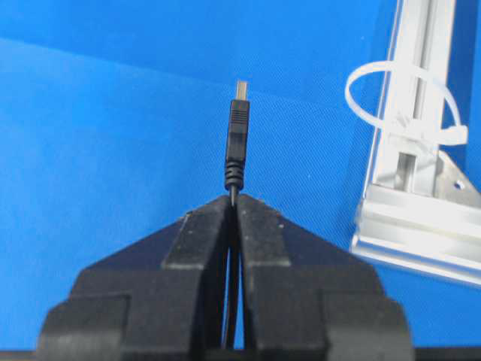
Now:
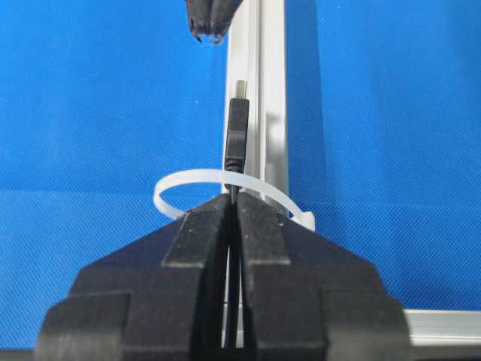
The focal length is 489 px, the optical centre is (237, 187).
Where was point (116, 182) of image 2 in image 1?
[287, 89]
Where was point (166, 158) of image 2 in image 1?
[331, 77]
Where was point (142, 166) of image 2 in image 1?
[310, 80]
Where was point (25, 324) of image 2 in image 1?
[204, 181]
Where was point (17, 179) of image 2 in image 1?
[207, 72]
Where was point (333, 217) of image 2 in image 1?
[471, 150]
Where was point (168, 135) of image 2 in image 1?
[335, 59]
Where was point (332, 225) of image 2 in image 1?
[469, 156]
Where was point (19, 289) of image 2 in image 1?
[203, 154]
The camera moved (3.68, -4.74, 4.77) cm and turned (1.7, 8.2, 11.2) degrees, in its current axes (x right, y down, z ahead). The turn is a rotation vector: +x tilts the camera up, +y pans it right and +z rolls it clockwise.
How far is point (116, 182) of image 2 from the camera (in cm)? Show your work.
Same point in image 1: (287, 89)
Lens distortion: small
Without the rotation = (287, 89) rotated by (-1.7, -8.2, -11.2) degrees = (199, 103)
Shift in x = 199 - 116 = 83 px
Pixels from centre = 199 - 237 = -38 px
Depth = (focal length * move right - pixels from centre * move ahead) / shift = (489 * 3.68 - (-38) * 4.77) / 83 = (1799.52 - (-181.26)) / 83 = 1980.78 / 83 = 23.9 cm
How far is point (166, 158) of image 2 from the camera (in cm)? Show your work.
Same point in image 1: (331, 77)
Lens distortion: small
Without the rotation = (331, 77) rotated by (-1.7, -8.2, -11.2) degrees = (239, 84)
Shift in y = 84 - 158 = -74 px
Pixels from centre = 84 - 187 = -103 px
Depth = (focal length * move down - pixels from centre * move ahead) / shift = (489 * (-4.74) - (-103) * 4.77) / (-74) = (-2317.86 - (-491.31)) / (-74) = -1826.55 / (-74) = 24.7 cm
